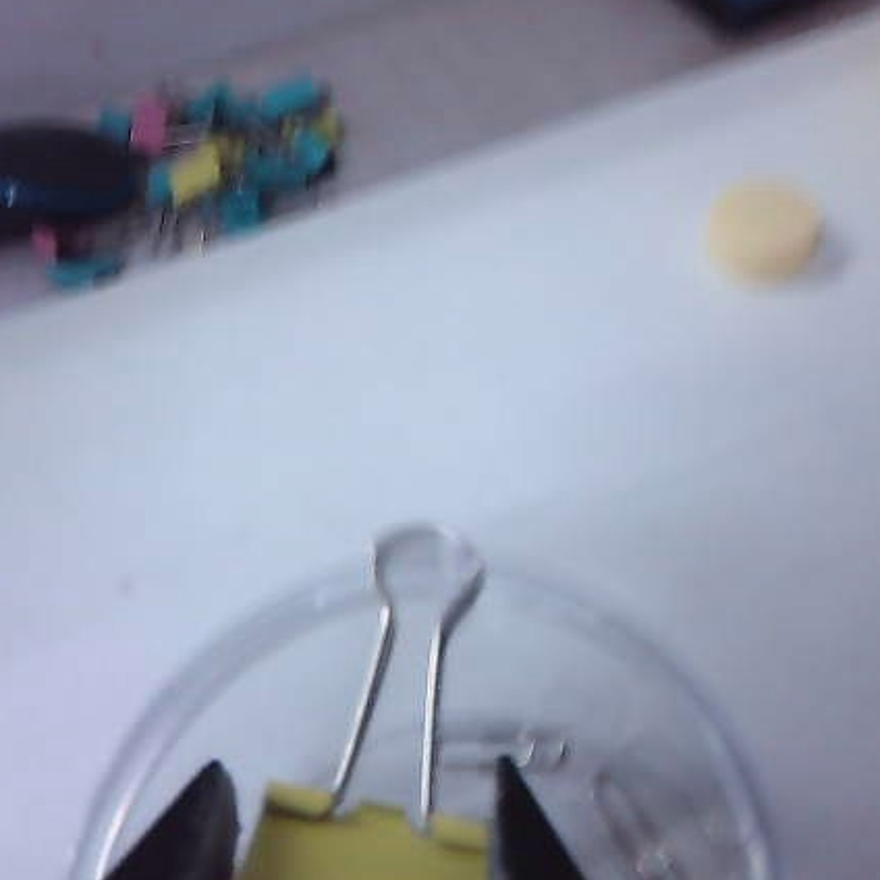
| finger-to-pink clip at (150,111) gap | 43.5 cm |
